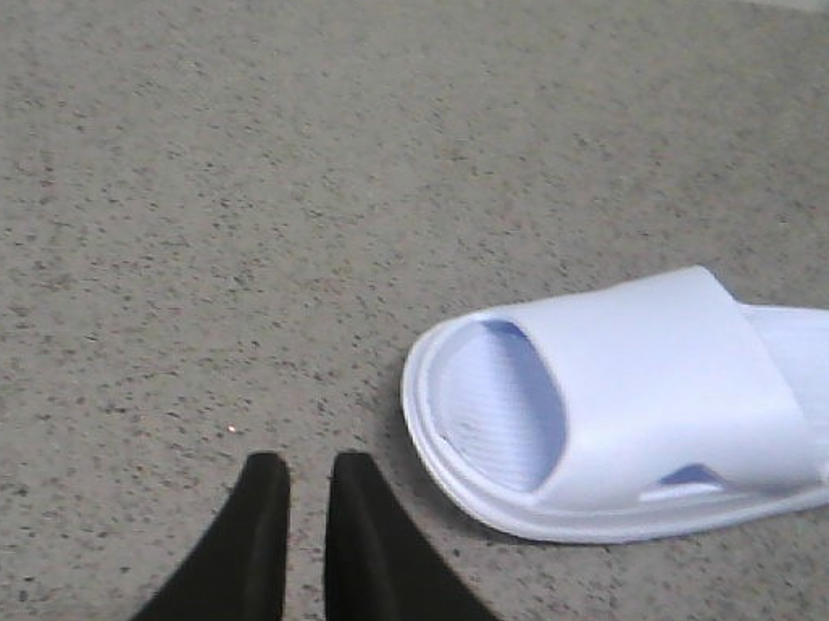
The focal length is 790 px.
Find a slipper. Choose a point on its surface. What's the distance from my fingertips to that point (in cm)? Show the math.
Where the fingertips would meet: at (311, 510), depth: about 11.6 cm
Slipper: at (644, 408), depth: about 26.4 cm
Forward = object depth - fingertip depth = 26.4 - 11.6 = 14.8 cm
Right of the fingertips: about 10.9 cm
Down from the fingertips: about 0.8 cm
Straight-line distance = sqrt(forward^2 + right^2 + down^2) = sqrt(14.8^2 + 10.9^2 + 0.8^2) = 18.4 cm
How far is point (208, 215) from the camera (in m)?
0.360
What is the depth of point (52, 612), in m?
0.237
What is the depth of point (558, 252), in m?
0.380
